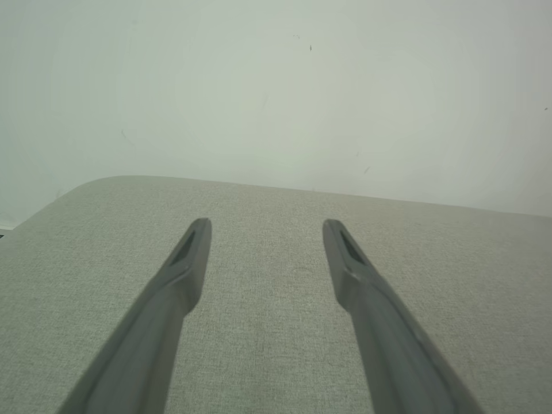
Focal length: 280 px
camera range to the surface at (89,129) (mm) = 625
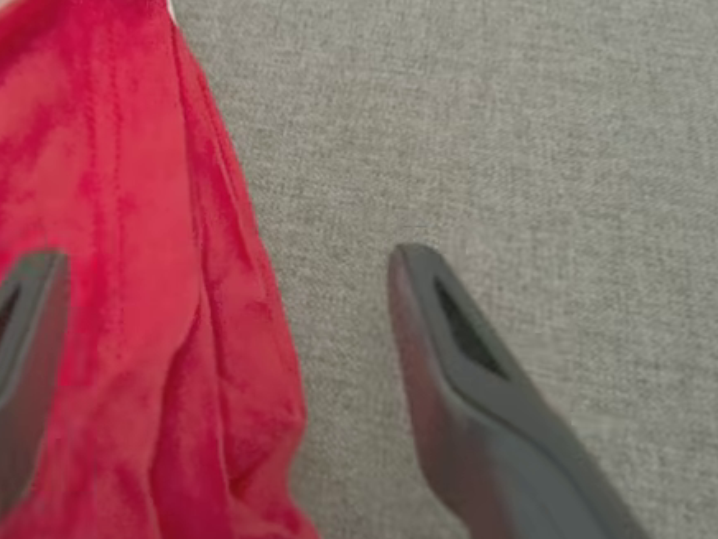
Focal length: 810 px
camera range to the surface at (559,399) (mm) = 142
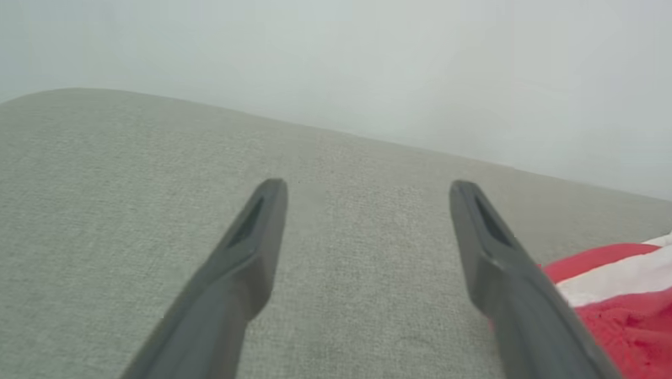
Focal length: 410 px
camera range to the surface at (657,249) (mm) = 289
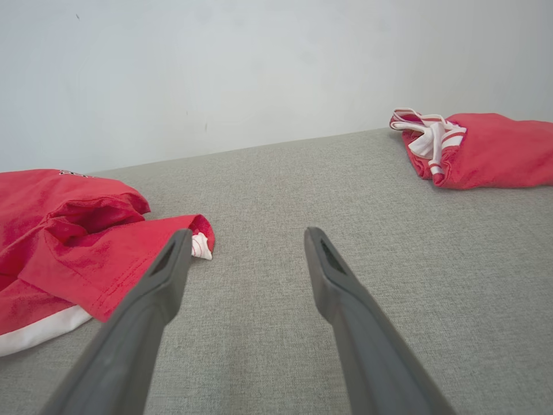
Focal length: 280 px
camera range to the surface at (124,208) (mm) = 237
